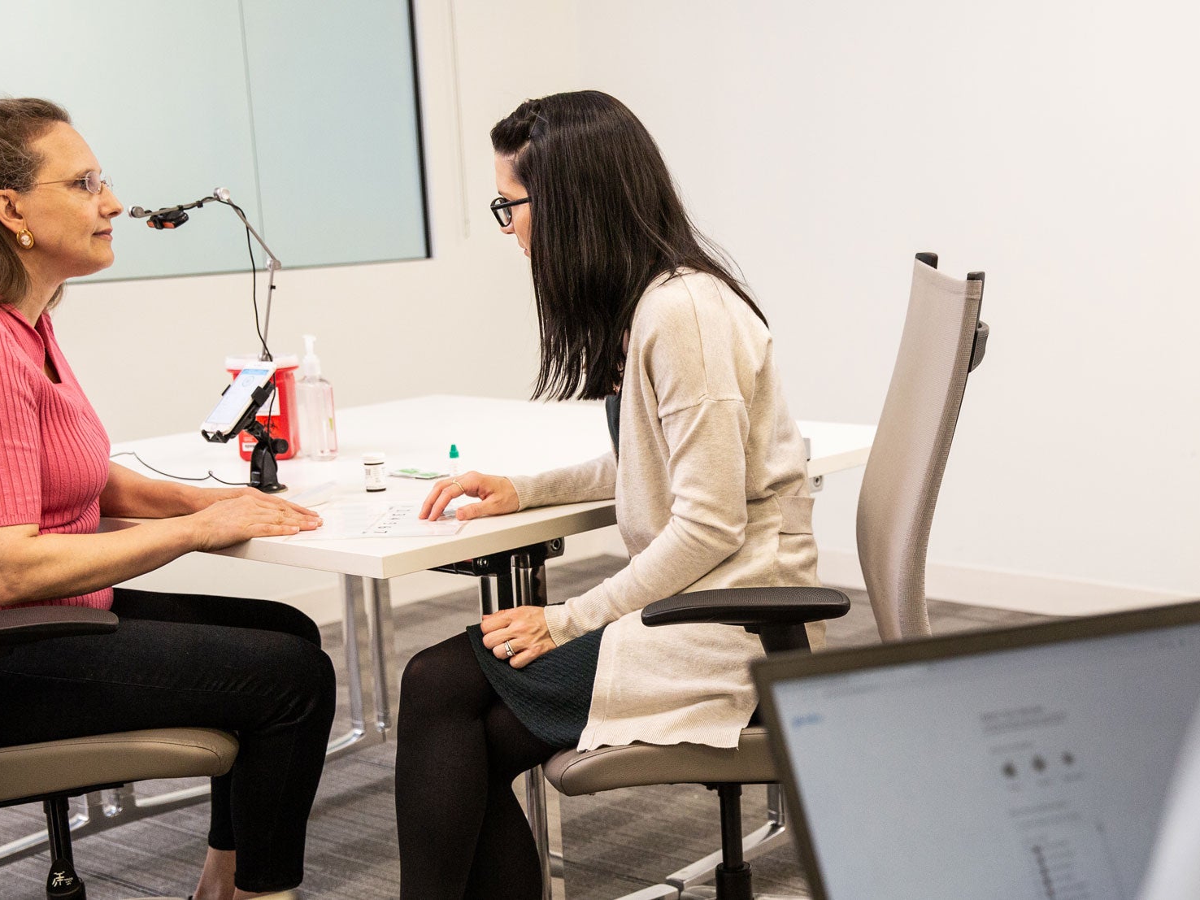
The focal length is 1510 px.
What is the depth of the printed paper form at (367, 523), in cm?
203.3
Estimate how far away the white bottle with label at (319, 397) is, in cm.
257.6
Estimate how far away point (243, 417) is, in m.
2.346
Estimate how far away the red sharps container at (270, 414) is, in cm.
256.8
